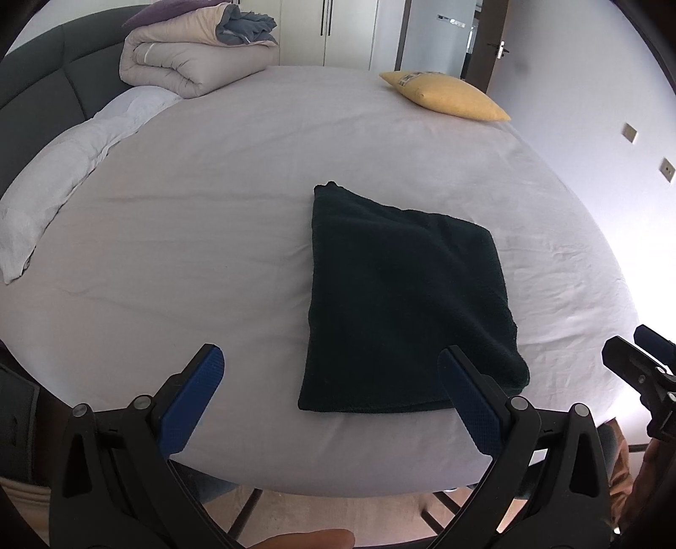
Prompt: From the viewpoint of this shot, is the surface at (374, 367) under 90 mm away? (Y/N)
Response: N

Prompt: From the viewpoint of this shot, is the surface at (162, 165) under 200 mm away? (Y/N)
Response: N

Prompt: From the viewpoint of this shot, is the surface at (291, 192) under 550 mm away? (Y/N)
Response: Y

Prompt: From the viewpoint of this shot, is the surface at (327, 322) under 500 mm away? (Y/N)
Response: Y

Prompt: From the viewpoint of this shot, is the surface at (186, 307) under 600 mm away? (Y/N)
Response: Y

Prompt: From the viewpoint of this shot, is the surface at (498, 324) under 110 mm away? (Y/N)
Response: N

